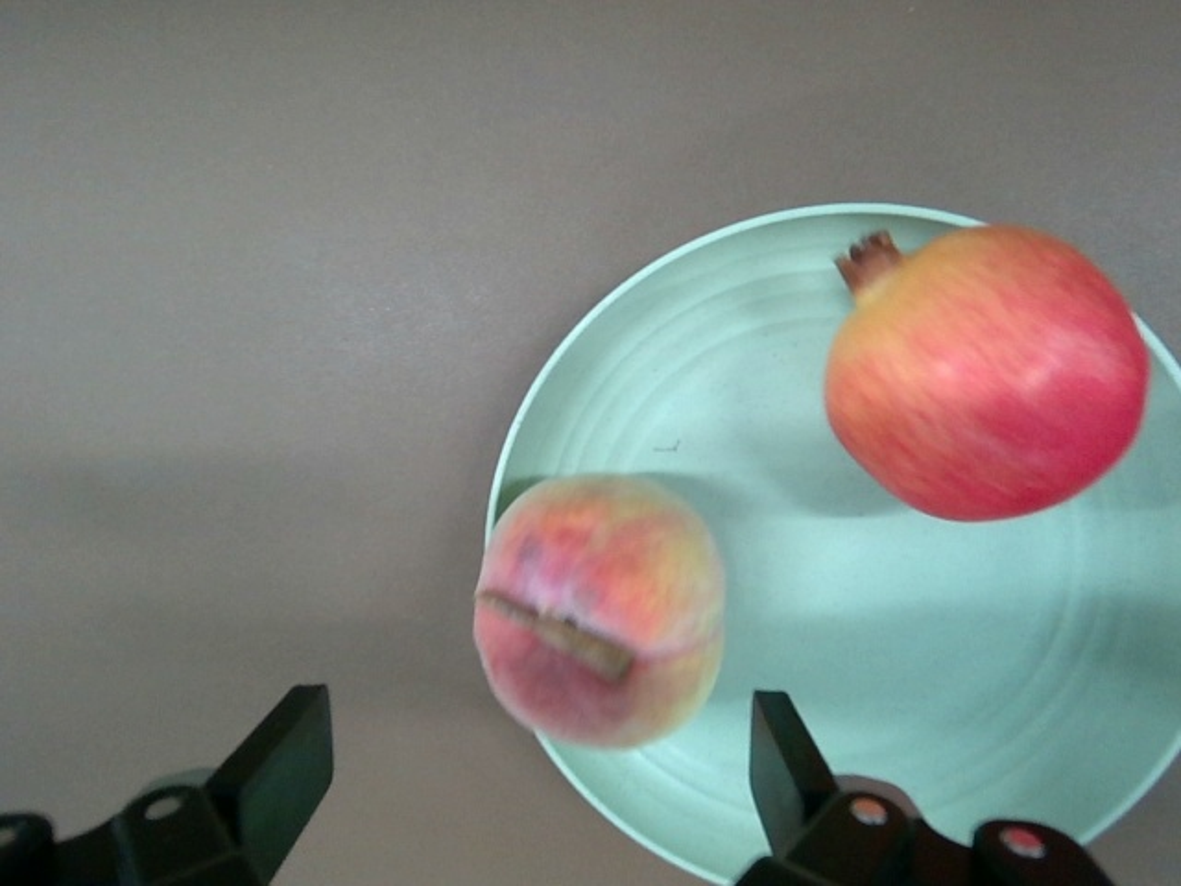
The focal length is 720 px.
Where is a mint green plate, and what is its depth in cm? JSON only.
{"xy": [982, 665], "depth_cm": 24.2}
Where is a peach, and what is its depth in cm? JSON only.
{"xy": [600, 589], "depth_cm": 19.4}
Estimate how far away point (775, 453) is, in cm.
24.6
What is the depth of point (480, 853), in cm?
28.4
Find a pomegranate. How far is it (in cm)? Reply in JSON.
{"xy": [986, 373], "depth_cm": 16.3}
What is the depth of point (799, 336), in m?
0.240
